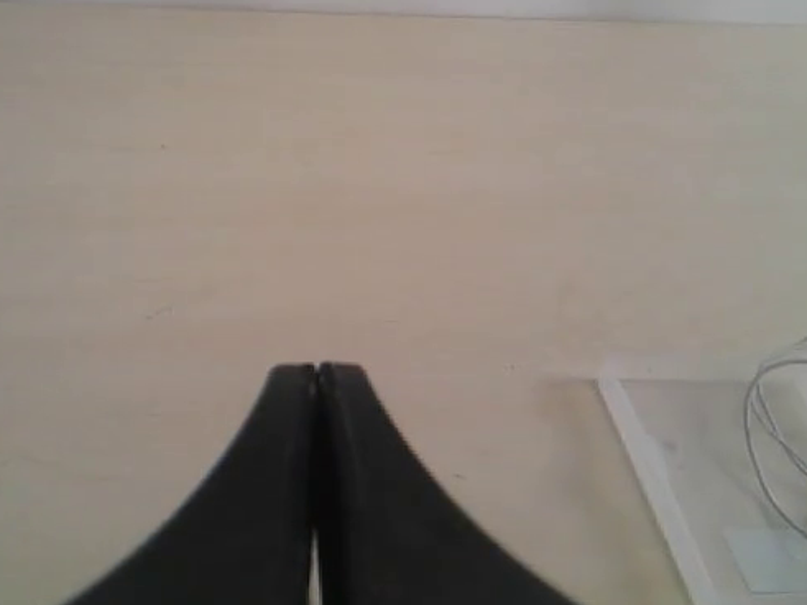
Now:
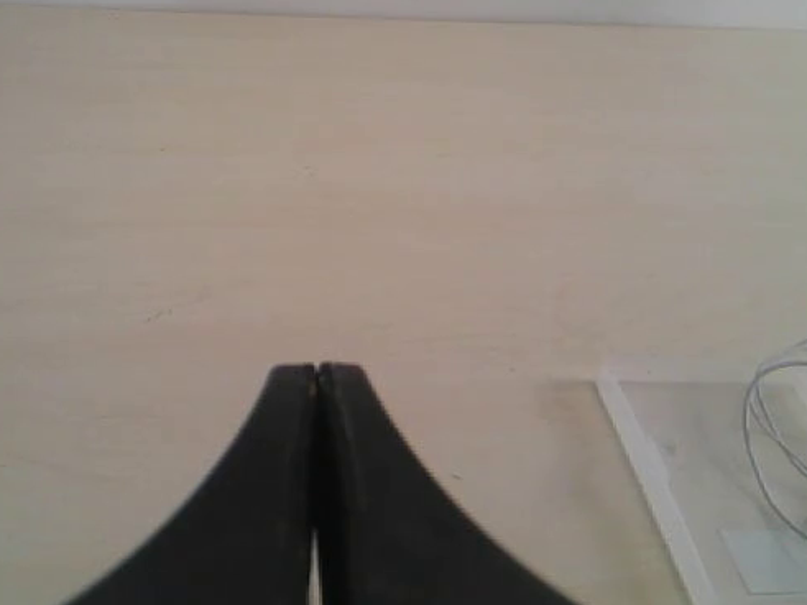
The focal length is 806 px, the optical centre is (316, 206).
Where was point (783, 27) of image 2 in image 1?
[784, 23]
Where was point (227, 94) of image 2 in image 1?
[227, 91]
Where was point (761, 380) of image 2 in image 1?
[762, 378]
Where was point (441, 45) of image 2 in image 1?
[441, 41]
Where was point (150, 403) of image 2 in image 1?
[150, 401]
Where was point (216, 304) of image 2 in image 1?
[216, 302]
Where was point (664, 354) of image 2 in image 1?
[665, 352]
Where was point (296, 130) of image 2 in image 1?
[296, 127]
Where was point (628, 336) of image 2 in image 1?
[629, 334]
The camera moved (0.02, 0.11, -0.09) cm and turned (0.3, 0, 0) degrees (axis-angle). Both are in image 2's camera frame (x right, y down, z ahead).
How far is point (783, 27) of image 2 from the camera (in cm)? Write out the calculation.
In image 1: (784, 23)
Lens distortion: small
With the camera's turn undone = (784, 23) rotated by (-0.3, 0, 0) degrees = (783, 27)
Disparity in x = 783 − 783 = 0 px, too small to triangulate
Depth by eye ≈ 72.6 cm
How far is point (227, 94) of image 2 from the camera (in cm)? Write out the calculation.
In image 1: (227, 91)
Lens distortion: small
With the camera's turn undone = (227, 91) rotated by (-0.3, 0, 0) degrees = (227, 95)
Disparity in y = 95 − 94 = 1 px, too small to triangulate
Depth by eye ≈ 55.6 cm
